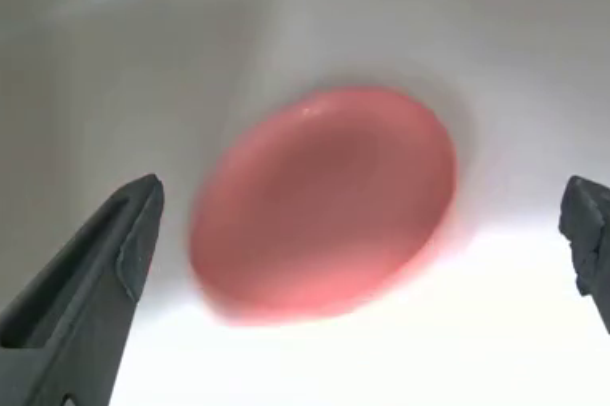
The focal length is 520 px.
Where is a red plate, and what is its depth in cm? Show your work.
Location: (325, 195)
Edges: (202, 286), (442, 126)
Apparent size = √((442 − 202)² + (286 − 126)²) = 288 px
Real size ≈ 16.3 cm
Distance = focal length × real size / apparent size = 520 × 16.3 / 288 = 29.4 cm
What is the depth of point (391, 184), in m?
0.279
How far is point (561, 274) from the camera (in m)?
0.237
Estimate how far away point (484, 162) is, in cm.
28.0
